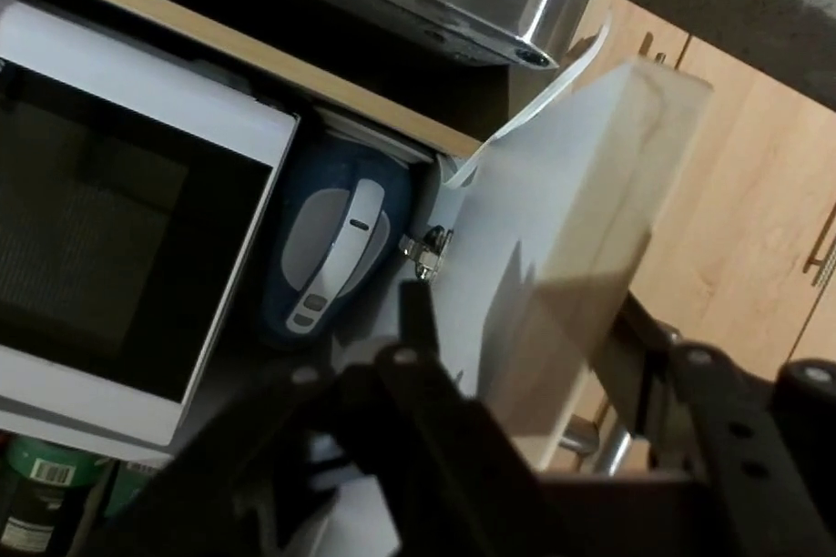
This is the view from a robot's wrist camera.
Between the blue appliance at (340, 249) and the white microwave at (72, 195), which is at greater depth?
blue appliance
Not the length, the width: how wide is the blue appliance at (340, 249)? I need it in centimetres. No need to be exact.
10
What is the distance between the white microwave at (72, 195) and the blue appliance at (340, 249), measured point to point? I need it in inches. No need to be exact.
9
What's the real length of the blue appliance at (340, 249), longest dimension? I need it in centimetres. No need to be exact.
21
